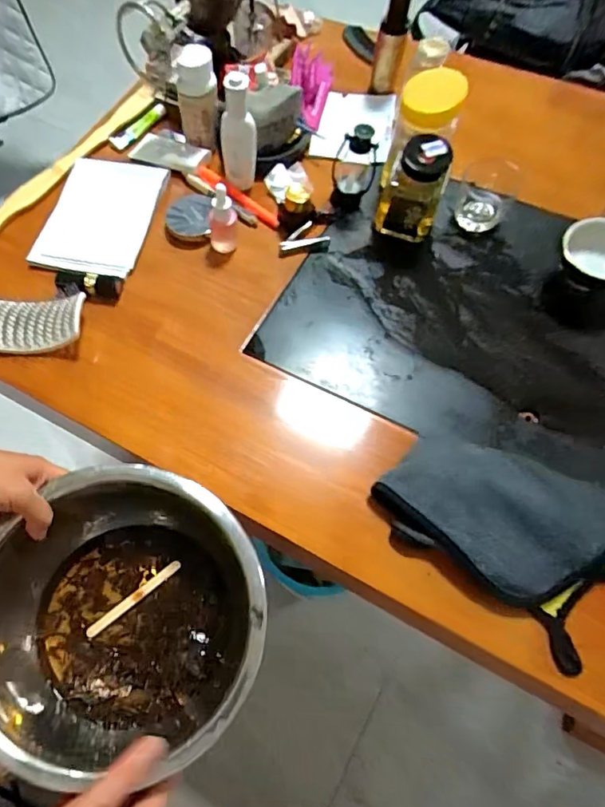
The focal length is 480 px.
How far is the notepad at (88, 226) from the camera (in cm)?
63.6
